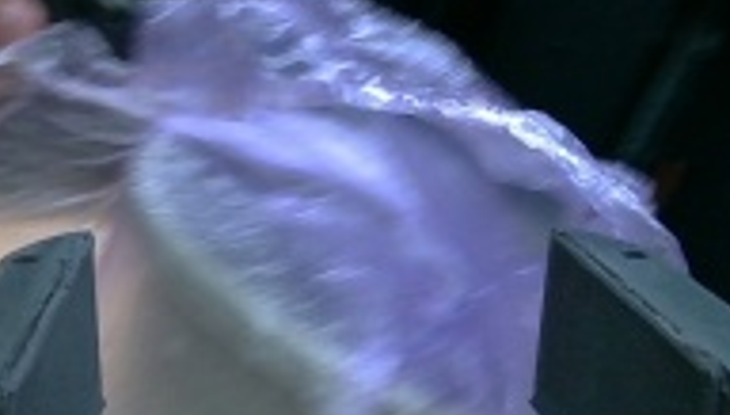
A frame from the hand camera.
Input: Camera distance of pixel 568,409?
Output: 10 centimetres
Input: In three-dimensional space, how far apart are pixel 693,9 and pixel 697,367?
Output: 220 centimetres
Input: Compare the depth of pixel 690,78 and pixel 697,367; which is closer to the camera?
Output: pixel 697,367
Input: Can you tell how far pixel 693,9 is from the camera?
Output: 209 centimetres
Input: Let me know the depth of pixel 720,146.
Output: 202 centimetres
Input: Less than 400 centimetres from the camera: is that where pixel 648,13 is? Answer yes or no.
Output: yes
Input: Depth to pixel 705,359, please.
Output: 8 centimetres
Input: What's the straight distance from pixel 648,13 over to pixel 720,146?
Output: 55 centimetres
